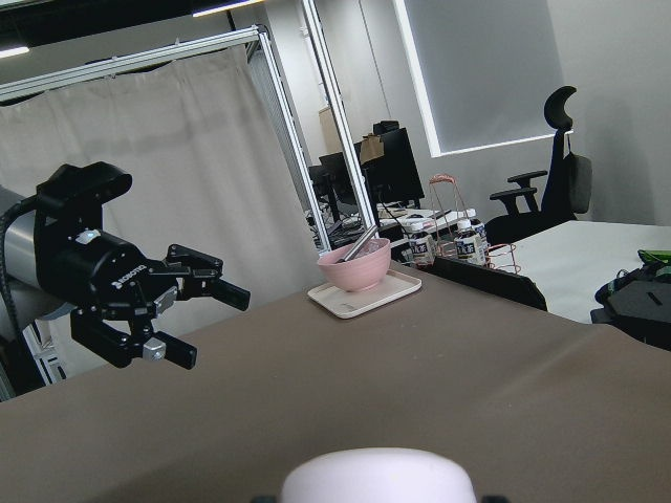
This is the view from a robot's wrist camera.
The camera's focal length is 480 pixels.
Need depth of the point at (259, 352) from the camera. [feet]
3.4

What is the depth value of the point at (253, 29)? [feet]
6.4

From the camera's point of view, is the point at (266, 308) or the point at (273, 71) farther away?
point at (273, 71)

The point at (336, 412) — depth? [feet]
2.3

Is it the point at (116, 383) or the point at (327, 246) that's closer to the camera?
point at (116, 383)

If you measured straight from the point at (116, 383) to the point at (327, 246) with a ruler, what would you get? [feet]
3.8

